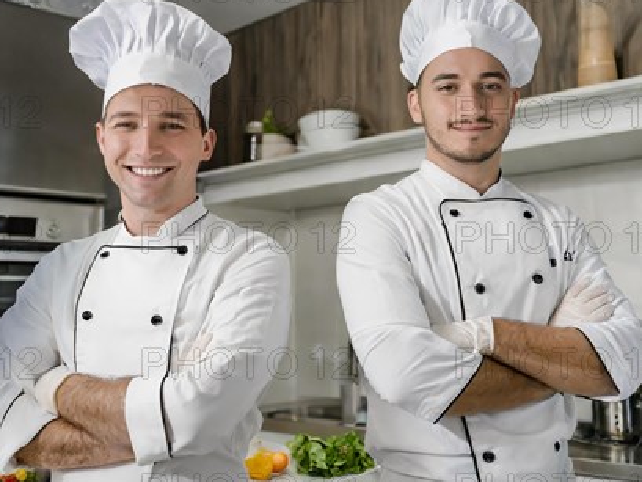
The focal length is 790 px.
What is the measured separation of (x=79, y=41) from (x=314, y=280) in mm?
2213

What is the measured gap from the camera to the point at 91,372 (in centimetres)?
125

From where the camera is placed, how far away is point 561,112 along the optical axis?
2.24m

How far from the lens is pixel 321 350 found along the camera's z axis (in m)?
3.44

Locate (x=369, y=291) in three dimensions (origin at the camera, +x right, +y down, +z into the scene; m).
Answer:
(0.08, 0.08, 1.32)

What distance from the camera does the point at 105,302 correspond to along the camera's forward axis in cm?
129

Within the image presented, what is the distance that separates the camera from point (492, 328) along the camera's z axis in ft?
4.18

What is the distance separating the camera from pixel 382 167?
2690 mm

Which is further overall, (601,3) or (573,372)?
(601,3)

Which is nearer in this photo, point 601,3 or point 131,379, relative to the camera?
point 131,379

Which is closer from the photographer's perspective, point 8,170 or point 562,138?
point 562,138

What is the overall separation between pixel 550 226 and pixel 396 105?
1.60 metres

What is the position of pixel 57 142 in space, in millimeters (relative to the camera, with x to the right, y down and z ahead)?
(-945, -354, 2808)

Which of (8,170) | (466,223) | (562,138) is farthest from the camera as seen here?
(8,170)

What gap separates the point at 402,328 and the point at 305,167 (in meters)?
1.76

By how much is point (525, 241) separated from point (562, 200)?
4.46ft

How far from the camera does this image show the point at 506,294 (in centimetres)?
138

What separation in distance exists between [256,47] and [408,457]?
8.53ft

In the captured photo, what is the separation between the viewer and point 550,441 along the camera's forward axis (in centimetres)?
134

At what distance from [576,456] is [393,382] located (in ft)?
3.66

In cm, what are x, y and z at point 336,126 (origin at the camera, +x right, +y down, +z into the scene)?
(6, -43, 294)

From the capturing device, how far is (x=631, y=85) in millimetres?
2056

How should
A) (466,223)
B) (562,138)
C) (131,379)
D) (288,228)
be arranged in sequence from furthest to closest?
1. (288,228)
2. (562,138)
3. (466,223)
4. (131,379)
